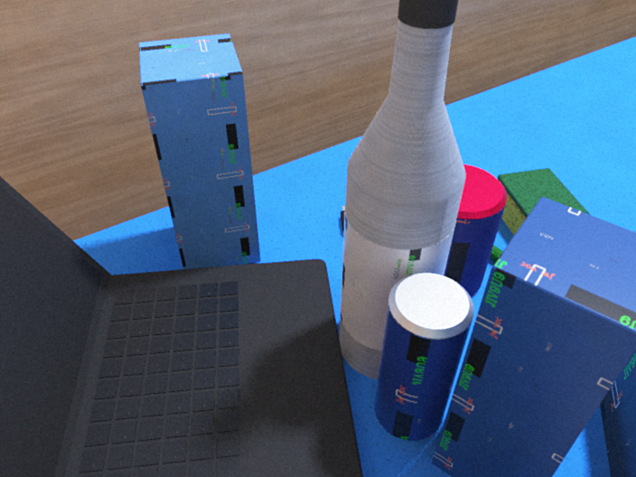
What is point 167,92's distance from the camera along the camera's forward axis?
41.2 cm

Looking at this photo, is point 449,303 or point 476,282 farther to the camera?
point 476,282

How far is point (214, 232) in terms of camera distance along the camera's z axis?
0.515 meters

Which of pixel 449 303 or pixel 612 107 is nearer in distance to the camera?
pixel 449 303

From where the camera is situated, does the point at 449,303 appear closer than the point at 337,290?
Yes

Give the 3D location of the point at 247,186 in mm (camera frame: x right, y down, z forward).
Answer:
(-62, -46, 489)

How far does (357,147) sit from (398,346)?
0.420ft

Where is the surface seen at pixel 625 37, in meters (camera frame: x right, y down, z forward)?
(0.662, -0.432, 1.183)

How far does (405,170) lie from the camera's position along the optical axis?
1.058 ft

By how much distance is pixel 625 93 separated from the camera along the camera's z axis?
0.808 metres

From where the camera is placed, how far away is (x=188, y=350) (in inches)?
18.23

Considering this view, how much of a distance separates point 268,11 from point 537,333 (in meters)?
0.556

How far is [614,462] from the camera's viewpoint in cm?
39.6

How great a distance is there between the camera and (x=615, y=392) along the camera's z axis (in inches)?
16.28

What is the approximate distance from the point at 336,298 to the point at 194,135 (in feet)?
0.649

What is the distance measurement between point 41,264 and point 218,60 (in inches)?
8.47

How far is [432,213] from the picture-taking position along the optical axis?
0.336m
